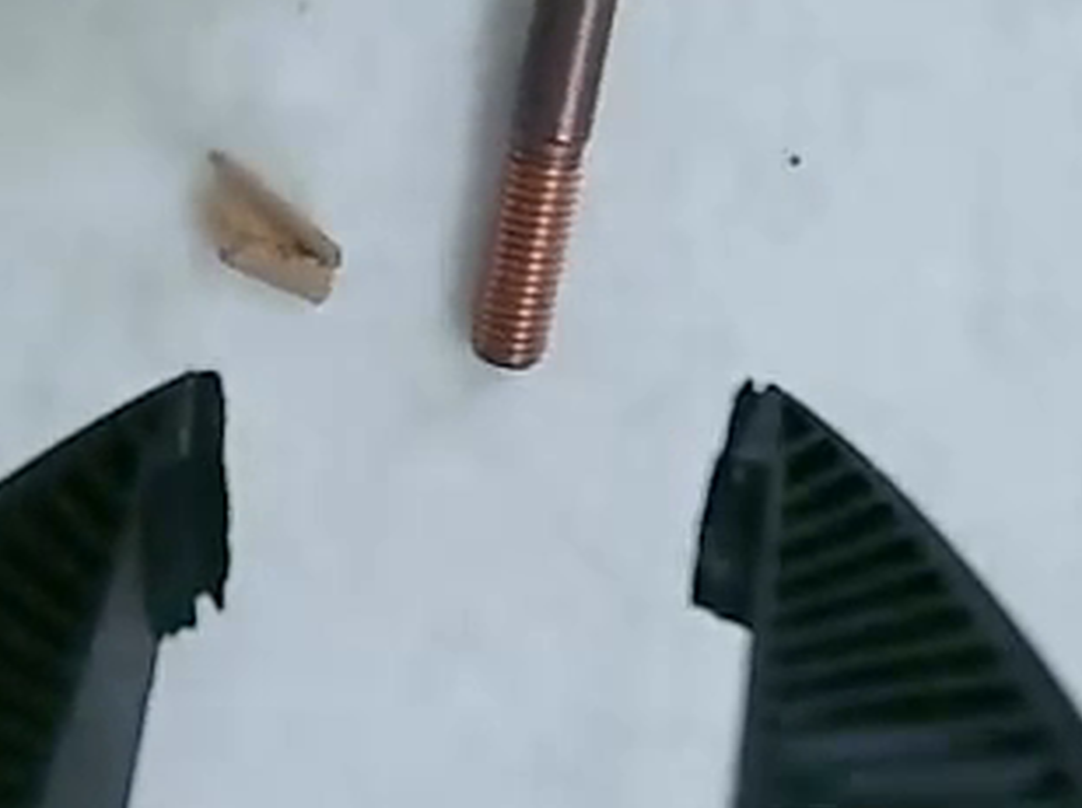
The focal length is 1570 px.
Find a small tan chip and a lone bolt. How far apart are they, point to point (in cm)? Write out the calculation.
Small tan chip: at (271, 229), depth ~ 19.8 cm
Lone bolt: at (579, 47), depth ~ 18.8 cm
Offset in the image plane ~ 4.3 cm
Depth offset = 19.8 - 18.8 = 1.0 cm
Total distance = sqrt(offset in the image plane**2 + depth offset**2) = sqrt(4.3**2 + 1.0**2) = 4.4 cm
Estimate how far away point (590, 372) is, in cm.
20.4
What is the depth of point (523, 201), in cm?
19.3
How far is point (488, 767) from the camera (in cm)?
21.0
